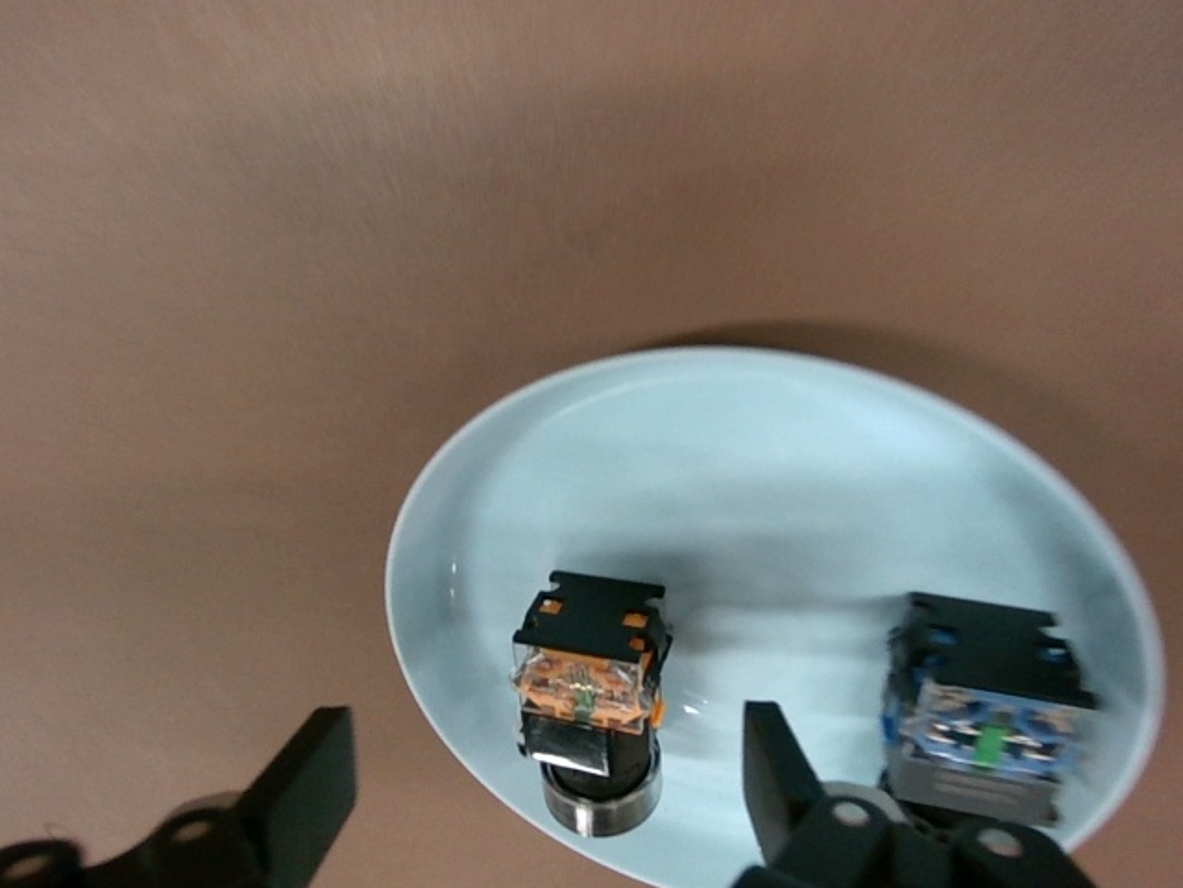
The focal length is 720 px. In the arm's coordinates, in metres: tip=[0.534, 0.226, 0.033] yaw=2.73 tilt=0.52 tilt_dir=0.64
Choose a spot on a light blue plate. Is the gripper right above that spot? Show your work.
Light blue plate: at (795, 491)
Going straight down, the gripper lands at: (572, 674)
Gap right in the picture ≈ 0.047 m
Gap up in the picture ≈ 0.043 m
Picture right, in the arm's axes = (cos(yaw), sin(yaw)) = (cos(2.73), sin(2.73)) = (-0.916, 0.400)
Picture up, in the arm's axes = (-sin(yaw), cos(yaw)) = (-0.400, -0.916)
Move = gap right × picture right + gap up × picture up = 0.047 × (-0.916, 0.400) + 0.043 × (-0.400, -0.916) = (-0.060, -0.021) m
New position = tip + move = (0.534, 0.226) + (-0.060, -0.021) = (0.474, 0.205) m
Distance to move = √((-0.060)² + (-0.021)²) = 0.064 m
Lined up (within 0.02 m)? 0.064 ≥ 0.02, so no
